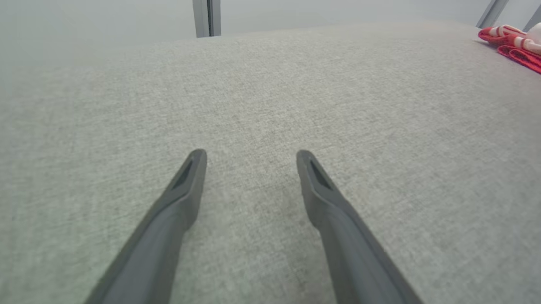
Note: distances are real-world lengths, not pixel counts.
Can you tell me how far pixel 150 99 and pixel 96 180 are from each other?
0.225ft

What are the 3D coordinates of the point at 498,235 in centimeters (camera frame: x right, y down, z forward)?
(10.4, 3.8, 11.1)

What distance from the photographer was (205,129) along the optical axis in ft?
0.468

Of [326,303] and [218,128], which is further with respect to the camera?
[218,128]

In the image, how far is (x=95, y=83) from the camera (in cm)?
16.9

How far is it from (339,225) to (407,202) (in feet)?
0.223

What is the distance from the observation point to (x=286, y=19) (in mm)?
623

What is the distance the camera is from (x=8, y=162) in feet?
0.382

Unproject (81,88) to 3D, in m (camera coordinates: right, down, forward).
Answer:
(-0.137, -0.046, 0.163)

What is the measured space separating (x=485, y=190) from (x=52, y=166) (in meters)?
0.226

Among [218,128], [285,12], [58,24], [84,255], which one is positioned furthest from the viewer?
[285,12]

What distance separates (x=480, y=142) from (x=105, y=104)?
247mm

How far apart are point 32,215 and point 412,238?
16.7 centimetres

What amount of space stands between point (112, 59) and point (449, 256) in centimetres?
26.1

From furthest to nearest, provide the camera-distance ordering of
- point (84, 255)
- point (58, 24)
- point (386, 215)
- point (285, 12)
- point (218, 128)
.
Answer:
point (285, 12)
point (58, 24)
point (218, 128)
point (386, 215)
point (84, 255)

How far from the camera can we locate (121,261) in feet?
0.191

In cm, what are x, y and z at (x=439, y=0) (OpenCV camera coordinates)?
(56.3, -50.3, 76.9)

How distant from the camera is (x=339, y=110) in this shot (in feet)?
0.540

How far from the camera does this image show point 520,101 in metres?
0.198

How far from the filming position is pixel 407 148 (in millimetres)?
145

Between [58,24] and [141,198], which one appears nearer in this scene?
[141,198]

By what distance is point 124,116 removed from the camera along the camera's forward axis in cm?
14.5
